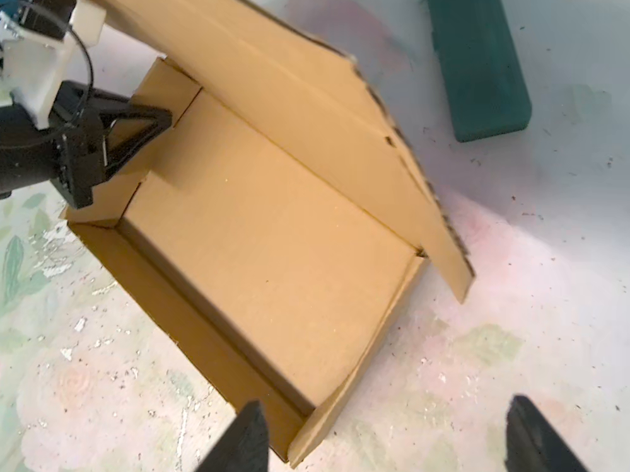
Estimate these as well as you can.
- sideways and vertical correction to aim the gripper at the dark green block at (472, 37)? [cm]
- 9.3cm right / 1.6cm up
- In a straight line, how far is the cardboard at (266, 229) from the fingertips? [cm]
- 30.6cm
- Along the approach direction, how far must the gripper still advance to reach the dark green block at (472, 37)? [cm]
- 35.3cm
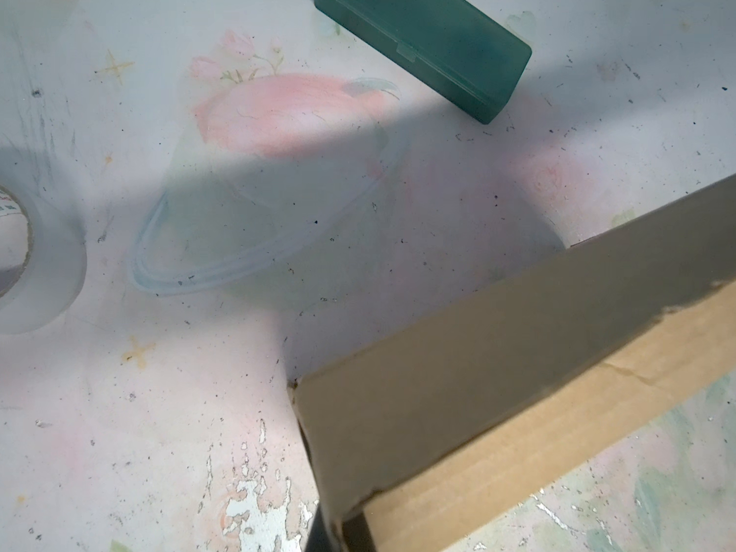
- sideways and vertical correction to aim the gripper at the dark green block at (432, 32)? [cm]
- 9.1cm right / 16.7cm up
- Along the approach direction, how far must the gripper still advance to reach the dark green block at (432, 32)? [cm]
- 30.6cm
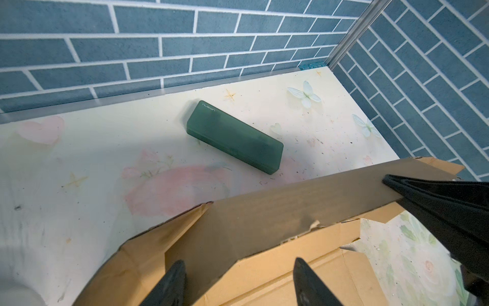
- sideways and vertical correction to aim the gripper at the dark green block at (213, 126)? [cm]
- 4.5cm left / 0.3cm up
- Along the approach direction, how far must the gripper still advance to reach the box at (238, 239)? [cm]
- 0.8cm
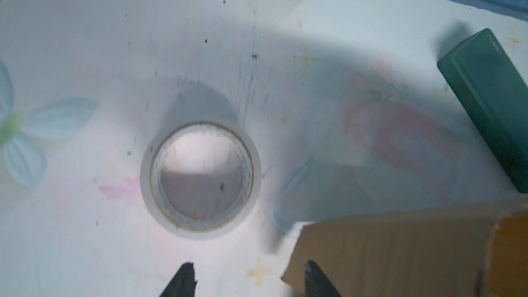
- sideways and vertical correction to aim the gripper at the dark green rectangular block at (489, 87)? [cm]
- 29.7cm right / 2.1cm up
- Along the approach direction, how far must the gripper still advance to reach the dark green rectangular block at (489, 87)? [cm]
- 20.8cm
